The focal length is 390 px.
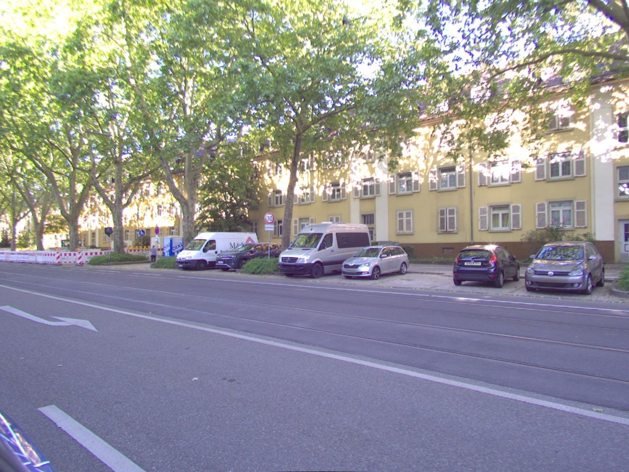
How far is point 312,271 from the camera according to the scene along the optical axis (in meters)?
18.0

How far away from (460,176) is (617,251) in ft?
32.9

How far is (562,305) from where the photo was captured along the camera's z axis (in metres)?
8.98

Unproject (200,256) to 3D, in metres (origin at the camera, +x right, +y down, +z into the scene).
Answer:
(-6.99, 1.20, 24.24)

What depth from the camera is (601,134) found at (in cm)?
2196

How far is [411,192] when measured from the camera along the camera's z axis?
29766mm

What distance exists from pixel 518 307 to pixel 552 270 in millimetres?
4062

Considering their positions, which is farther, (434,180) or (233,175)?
(233,175)

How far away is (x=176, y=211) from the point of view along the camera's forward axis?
49.2 m

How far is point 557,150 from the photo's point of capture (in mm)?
23497

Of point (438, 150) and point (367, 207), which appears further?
point (367, 207)

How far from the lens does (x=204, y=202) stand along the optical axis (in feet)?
131

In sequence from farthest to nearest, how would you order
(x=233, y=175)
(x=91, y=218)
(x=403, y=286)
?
1. (x=91, y=218)
2. (x=233, y=175)
3. (x=403, y=286)

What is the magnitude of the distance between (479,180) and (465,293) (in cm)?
1637

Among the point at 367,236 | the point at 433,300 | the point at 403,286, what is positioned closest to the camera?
the point at 433,300

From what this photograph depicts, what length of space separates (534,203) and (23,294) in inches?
1025

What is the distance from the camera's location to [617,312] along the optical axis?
25.7 ft

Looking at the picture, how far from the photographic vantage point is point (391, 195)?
30.6 m

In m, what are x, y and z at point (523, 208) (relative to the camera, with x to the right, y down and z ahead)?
(13.23, -1.70, 24.64)

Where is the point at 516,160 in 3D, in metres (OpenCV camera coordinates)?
(12.94, -4.70, 24.90)

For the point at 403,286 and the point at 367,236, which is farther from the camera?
the point at 367,236

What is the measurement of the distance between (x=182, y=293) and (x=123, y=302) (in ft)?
6.74

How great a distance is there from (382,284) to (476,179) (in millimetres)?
14693
